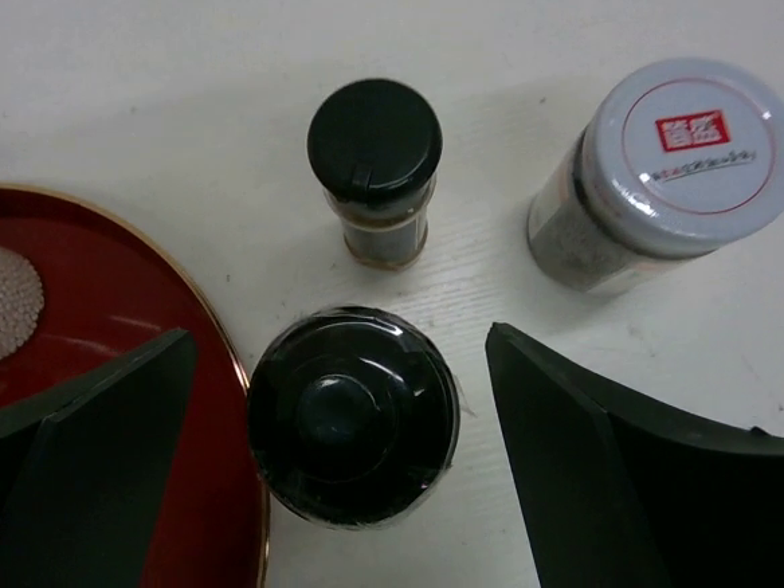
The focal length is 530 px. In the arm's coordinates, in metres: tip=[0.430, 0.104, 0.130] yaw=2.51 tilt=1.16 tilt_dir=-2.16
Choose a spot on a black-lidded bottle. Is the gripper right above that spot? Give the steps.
Black-lidded bottle: at (352, 414)
Where the gripper would land: (339, 338)
Gap right in the image ≈ 0.008 m
Gap up in the image ≈ -0.021 m
Image right, in the arm's axes = (cos(yaw), sin(yaw)) = (cos(2.51), sin(2.51)) = (-0.807, 0.590)
Image up, in the arm's axes = (-sin(yaw), cos(yaw)) = (-0.590, -0.807)
Move = gap right × image right + gap up × image up = 0.008 × (-0.807, 0.590) + (-0.021) × (-0.590, -0.807) = (0.006, 0.022) m
Target = tip + move = (0.430, 0.104) + (0.006, 0.022) = (0.436, 0.126) m
Length of the move = √(0.006² + 0.022²) = 0.023 m
Lined up (within 0.02 m)? 0.023 ≥ 0.02, so no
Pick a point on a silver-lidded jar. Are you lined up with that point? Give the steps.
Silver-lidded jar: at (686, 145)
Where the gripper would land: (339, 338)
Gap right in the image ≈ 0.105 m
Gap up in the image ≈ 0.056 m
Image right, in the arm's axes = (cos(yaw), sin(yaw)) = (cos(2.51), sin(2.51)) = (-0.807, 0.590)
Image up, in the arm's axes = (-sin(yaw), cos(yaw)) = (-0.590, -0.807)
Move = gap right × image right + gap up × image up = 0.105 × (-0.807, 0.590) + 0.056 × (-0.590, -0.807) = (-0.118, 0.017) m
Target = tip + move = (0.430, 0.104) + (-0.118, 0.017) = (0.312, 0.121) m
Length of the move = √((-0.118)² + 0.017²) = 0.119 m
Lined up (within 0.02 m)? 0.119 ≥ 0.02, so no
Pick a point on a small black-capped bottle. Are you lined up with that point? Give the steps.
Small black-capped bottle: at (375, 145)
Where the gripper would land: (339, 338)
Gap right in the image ≈ 0.011 m
Gap up in the image ≈ 0.055 m
Image right, in the arm's axes = (cos(yaw), sin(yaw)) = (cos(2.51), sin(2.51)) = (-0.807, 0.590)
Image up, in the arm's axes = (-sin(yaw), cos(yaw)) = (-0.590, -0.807)
Move = gap right × image right + gap up × image up = 0.011 × (-0.807, 0.590) + 0.055 × (-0.590, -0.807) = (-0.041, -0.038) m
Target = tip + move = (0.430, 0.104) + (-0.041, -0.038) = (0.389, 0.066) m
Length of the move = √((-0.041)² + (-0.038)²) = 0.056 m
Lined up (within 0.02 m)? 0.056 ≥ 0.02, so no
